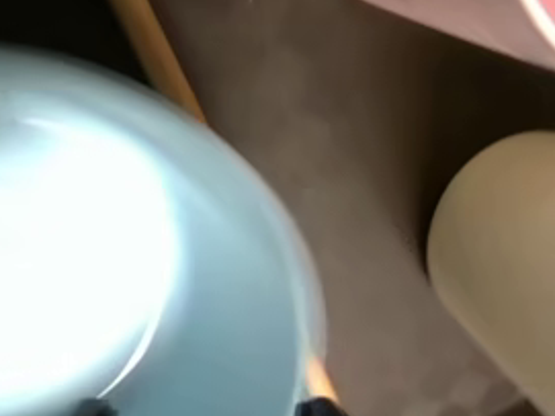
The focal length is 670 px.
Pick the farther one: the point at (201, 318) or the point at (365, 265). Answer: point at (365, 265)
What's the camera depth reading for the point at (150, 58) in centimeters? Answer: 14.6
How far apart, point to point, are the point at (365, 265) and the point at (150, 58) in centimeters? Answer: 8.2
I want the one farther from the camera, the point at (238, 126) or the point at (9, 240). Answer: point at (238, 126)
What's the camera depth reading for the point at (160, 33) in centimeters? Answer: 14.6
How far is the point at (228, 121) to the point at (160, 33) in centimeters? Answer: 2.7
